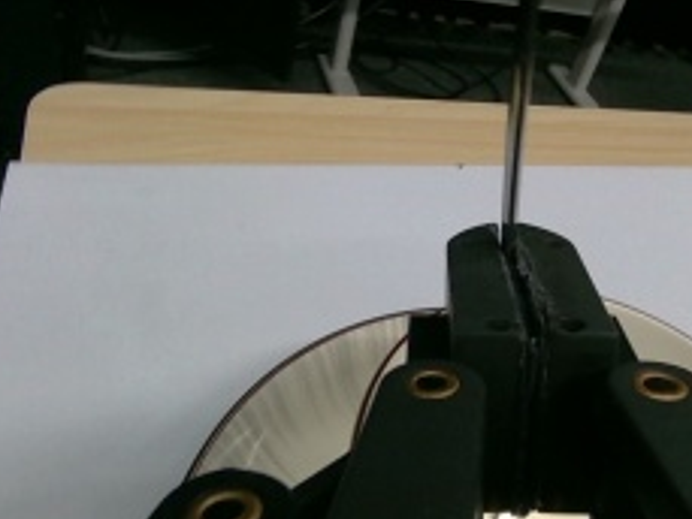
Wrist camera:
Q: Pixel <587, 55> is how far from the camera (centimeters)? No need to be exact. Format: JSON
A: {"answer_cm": 174}
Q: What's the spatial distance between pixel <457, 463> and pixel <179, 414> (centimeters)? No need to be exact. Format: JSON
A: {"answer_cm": 17}
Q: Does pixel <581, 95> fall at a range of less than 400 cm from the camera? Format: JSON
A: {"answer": true}
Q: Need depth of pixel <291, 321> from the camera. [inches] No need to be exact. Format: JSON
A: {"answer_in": 10}
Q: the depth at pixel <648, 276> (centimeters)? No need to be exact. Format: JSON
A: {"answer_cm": 31}
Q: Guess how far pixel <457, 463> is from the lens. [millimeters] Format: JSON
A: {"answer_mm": 60}
